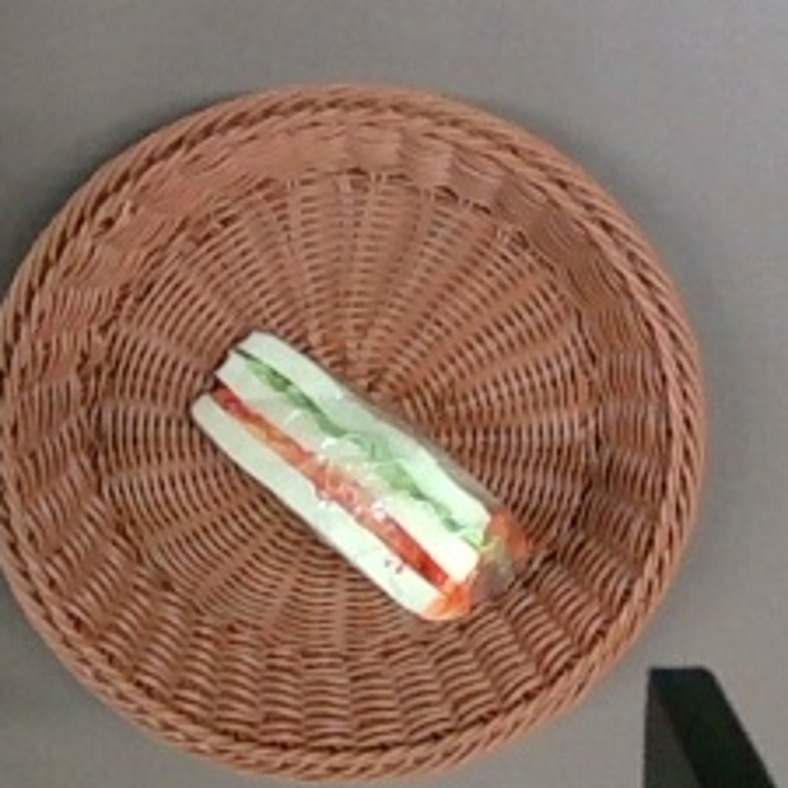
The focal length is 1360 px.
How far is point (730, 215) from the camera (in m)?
0.59
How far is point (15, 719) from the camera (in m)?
0.62
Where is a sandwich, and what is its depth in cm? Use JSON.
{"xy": [362, 474], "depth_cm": 51.2}
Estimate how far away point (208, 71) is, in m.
0.57
